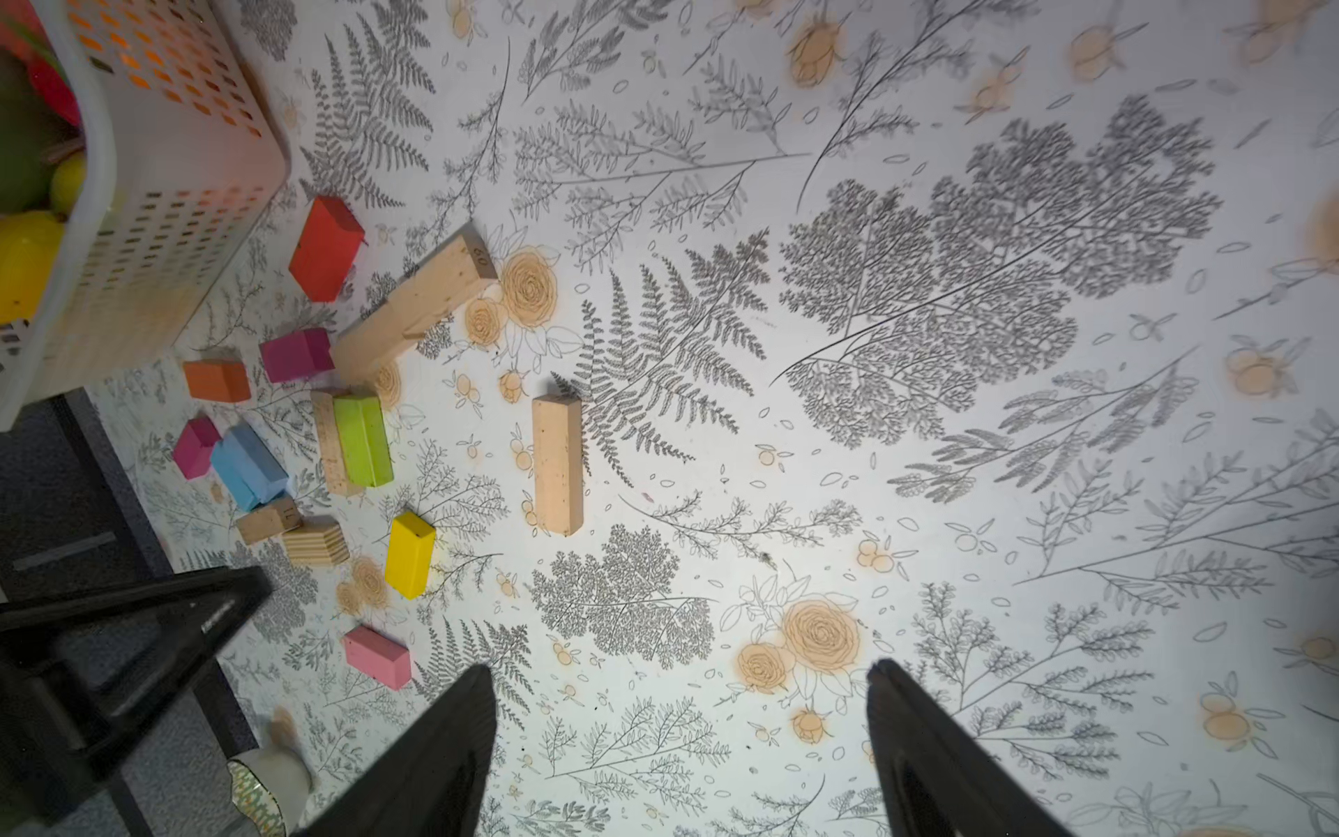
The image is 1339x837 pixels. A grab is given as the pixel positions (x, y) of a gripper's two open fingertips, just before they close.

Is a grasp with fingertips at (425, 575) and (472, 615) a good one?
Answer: No

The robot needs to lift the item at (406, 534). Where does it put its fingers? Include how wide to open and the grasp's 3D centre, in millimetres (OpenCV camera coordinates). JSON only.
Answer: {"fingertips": [[383, 511], [451, 574]], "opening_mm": 73, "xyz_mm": [-196, 85, 354]}

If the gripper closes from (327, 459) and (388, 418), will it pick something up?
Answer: Yes

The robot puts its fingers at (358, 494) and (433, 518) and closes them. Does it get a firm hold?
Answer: No

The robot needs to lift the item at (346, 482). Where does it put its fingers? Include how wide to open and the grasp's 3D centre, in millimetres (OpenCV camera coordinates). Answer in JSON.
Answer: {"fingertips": [[342, 379], [365, 500]], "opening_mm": 90, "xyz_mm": [-245, 14, 356]}

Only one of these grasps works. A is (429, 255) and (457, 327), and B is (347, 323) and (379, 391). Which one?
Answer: A

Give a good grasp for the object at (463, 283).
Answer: [[394, 280], [428, 355]]

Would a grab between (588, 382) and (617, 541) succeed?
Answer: No

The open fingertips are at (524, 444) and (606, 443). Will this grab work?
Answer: Yes

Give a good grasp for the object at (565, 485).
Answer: [[522, 457], [608, 468]]

